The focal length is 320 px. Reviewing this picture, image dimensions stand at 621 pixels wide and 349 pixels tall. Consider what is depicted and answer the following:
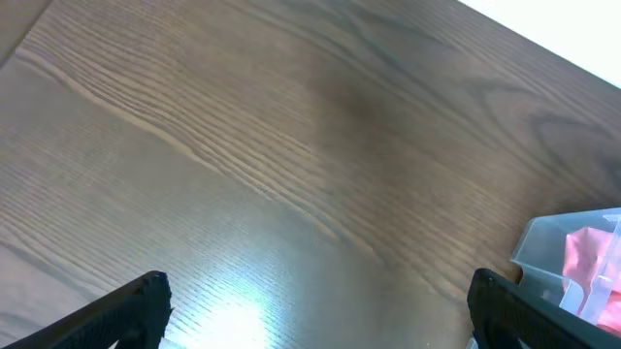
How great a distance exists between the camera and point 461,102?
15.95 inches

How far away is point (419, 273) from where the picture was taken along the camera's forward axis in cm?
37.6

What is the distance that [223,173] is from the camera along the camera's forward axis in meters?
0.37

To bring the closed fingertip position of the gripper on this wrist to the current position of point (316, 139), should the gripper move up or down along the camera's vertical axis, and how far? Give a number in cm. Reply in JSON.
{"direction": "up", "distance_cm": 7.8}

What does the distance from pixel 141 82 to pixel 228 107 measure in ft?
0.36

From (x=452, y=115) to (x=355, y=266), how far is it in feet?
0.74

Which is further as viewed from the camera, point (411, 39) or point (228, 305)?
point (411, 39)

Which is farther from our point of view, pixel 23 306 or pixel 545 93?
pixel 545 93

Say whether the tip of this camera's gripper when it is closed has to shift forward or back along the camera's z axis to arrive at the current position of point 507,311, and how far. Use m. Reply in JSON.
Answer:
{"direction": "back", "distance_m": 0.023}

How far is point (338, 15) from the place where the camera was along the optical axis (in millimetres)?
407

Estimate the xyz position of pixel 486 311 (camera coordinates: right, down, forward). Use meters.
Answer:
(0.046, 0.036, 0.081)

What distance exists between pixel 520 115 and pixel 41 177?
0.59m

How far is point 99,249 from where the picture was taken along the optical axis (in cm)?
35.3

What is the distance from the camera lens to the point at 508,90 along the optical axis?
1.351 feet

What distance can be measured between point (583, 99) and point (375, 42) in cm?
29.2

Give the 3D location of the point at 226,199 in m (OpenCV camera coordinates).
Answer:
(-0.099, 0.028, 0.369)

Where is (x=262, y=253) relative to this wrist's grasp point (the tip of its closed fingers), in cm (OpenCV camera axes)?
(-5.6, 5.7, 27.0)

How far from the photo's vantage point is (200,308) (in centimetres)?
35.3

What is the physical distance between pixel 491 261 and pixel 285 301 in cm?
25.5

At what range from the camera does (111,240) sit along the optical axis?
35.5cm

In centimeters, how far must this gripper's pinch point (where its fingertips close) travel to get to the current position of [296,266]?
28.1

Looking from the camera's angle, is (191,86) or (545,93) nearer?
(191,86)

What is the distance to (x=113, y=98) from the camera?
0.37 m

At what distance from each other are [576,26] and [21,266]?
0.70 m

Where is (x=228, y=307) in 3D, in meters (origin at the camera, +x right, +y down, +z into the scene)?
(-0.094, 0.150, 0.356)
